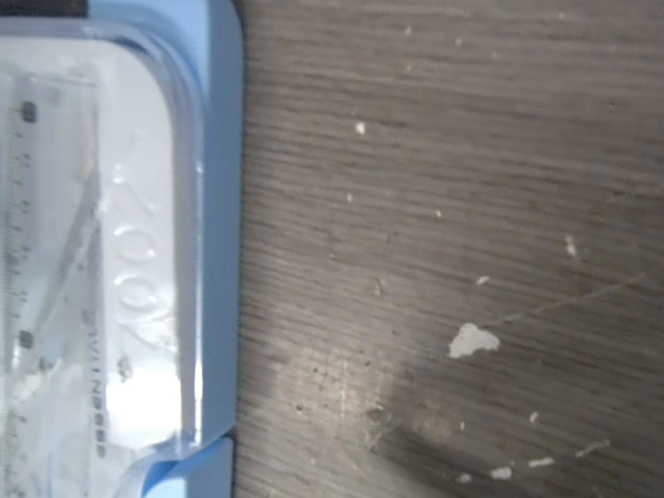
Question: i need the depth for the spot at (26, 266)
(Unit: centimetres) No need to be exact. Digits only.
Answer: 13

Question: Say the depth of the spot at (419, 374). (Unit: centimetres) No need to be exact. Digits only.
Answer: 11

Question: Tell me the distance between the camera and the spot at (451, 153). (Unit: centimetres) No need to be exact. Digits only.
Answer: 10

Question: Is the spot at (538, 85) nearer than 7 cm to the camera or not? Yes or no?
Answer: no

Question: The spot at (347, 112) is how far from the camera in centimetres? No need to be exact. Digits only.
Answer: 11

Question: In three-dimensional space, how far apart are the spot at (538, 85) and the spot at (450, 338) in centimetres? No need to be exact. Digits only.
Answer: 5

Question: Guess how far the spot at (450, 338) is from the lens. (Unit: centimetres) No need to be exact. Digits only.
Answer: 11

